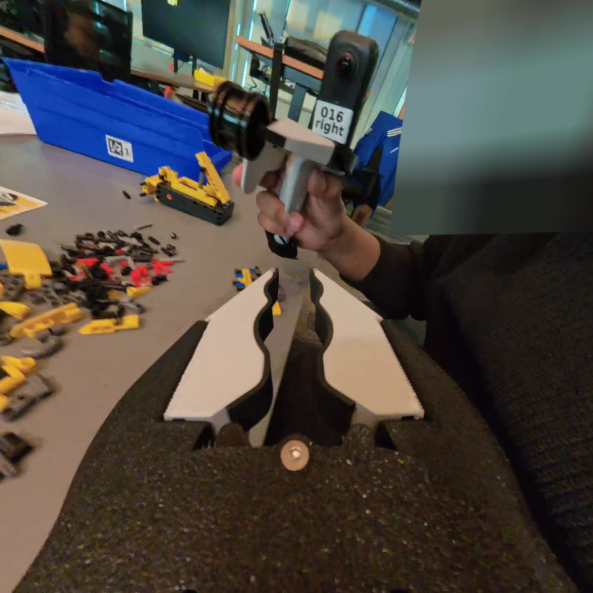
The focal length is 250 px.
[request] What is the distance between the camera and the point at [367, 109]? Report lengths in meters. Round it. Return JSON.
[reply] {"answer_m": 4.90}
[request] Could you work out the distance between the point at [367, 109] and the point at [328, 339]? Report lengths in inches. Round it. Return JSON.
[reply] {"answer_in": 245}
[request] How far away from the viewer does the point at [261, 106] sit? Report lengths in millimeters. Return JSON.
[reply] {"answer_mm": 122}
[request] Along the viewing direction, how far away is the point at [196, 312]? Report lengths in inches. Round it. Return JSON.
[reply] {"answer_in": 10}
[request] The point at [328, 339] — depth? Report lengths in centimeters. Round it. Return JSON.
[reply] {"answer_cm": 10}
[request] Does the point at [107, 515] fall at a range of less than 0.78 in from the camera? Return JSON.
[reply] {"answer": false}
